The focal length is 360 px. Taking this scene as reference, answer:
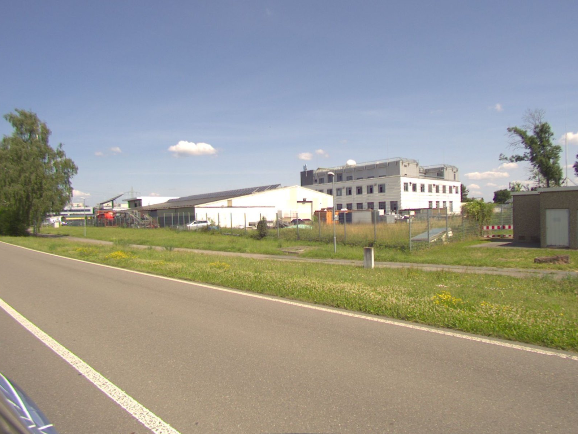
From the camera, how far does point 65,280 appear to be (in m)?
10.00

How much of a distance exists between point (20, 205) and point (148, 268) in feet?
138

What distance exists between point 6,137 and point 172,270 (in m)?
47.7

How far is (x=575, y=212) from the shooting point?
18.8 m

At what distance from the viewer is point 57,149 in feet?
162

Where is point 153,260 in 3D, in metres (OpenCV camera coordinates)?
(-5.37, 1.68, 14.54)

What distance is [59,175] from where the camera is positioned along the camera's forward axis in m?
47.6

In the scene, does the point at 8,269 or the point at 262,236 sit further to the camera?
the point at 262,236

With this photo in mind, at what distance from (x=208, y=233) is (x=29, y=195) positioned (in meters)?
22.6

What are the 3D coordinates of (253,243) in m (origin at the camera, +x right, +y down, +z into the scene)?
(-2.98, 2.20, 30.38)

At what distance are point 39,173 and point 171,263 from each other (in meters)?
40.4

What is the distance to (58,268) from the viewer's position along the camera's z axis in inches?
518

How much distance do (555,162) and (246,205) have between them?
5180 centimetres

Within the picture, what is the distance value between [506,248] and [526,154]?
172 ft

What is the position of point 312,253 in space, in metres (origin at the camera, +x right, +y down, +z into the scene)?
(1.50, 2.22, 22.62)

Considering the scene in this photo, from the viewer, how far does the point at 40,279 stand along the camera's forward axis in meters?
10.5

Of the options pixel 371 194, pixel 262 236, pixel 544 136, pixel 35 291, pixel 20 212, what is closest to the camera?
pixel 35 291

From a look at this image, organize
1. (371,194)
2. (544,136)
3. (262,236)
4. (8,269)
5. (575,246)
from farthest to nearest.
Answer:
(371,194)
(544,136)
(262,236)
(575,246)
(8,269)

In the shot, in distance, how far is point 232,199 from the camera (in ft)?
189

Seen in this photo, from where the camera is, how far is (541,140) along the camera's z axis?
5984cm

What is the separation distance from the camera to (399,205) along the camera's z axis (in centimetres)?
7342

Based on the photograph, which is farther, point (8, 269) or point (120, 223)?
point (120, 223)

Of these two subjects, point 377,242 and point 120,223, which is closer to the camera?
point 377,242
